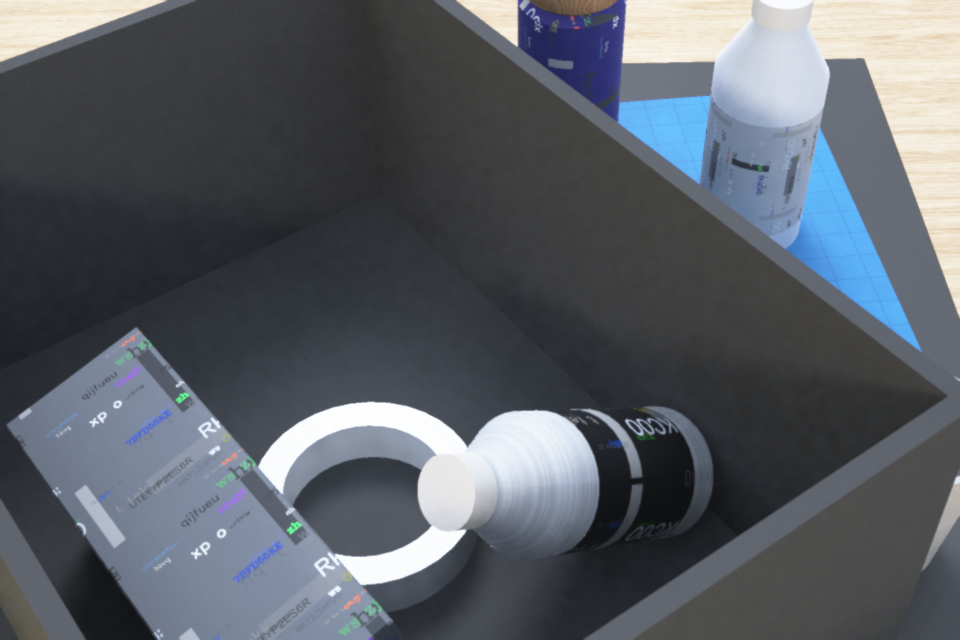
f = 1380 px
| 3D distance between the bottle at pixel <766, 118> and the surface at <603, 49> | 10.7 cm |
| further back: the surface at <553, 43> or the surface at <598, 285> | the surface at <553, 43> |
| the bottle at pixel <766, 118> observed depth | 71.2 cm |
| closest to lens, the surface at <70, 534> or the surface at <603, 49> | the surface at <70, 534> |
